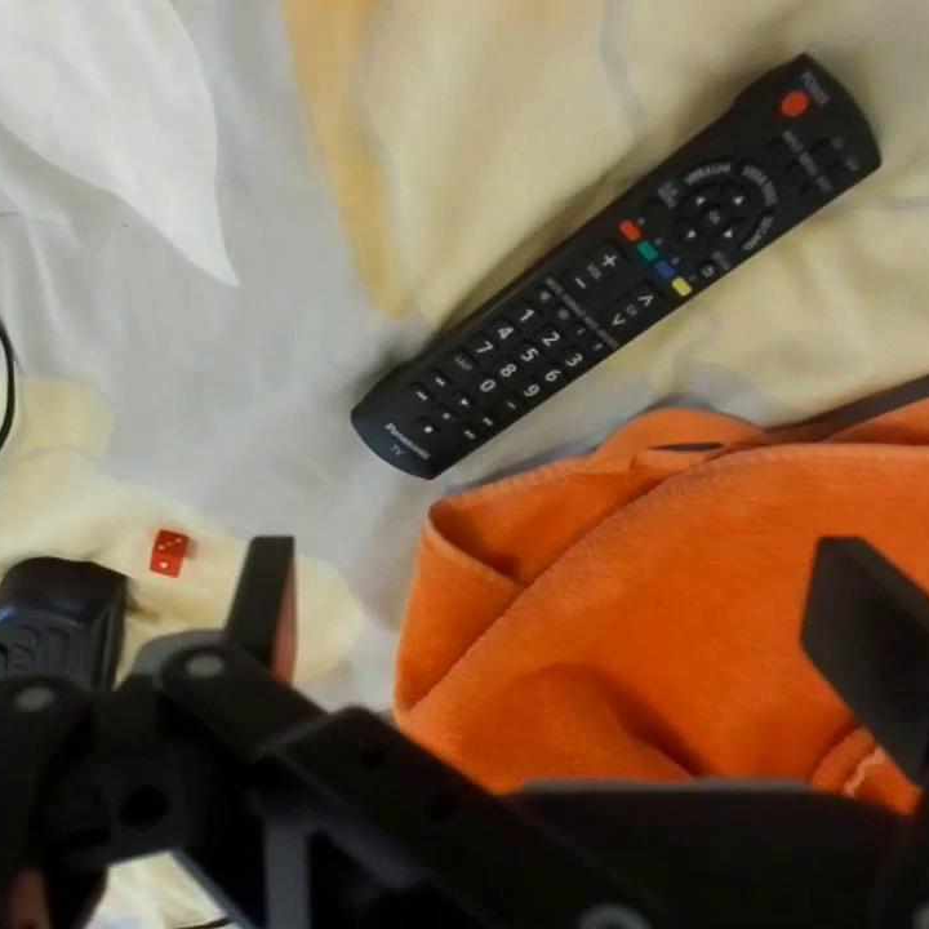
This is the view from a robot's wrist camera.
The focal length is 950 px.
teleop here, will the remote control at pixel (617, 263) fit between the pads at 3 inches open? (yes/no)
Yes.
Kindly provide the distance between the remote control at pixel (617, 263) and the small red die at pixel (168, 552). Report lengths in inches. Leave out the unit.
9.8
which of the remote control at pixel (617, 263) and the small red die at pixel (168, 552) does the camera see from farther away
small red die
Compute the real length of the remote control at pixel (617, 263). Report lengths in inches. Leave out the unit.
8.3
what depth is the black adapter at pixel (56, 621) at
Report lengths in inches. Leave out the unit.
18.5
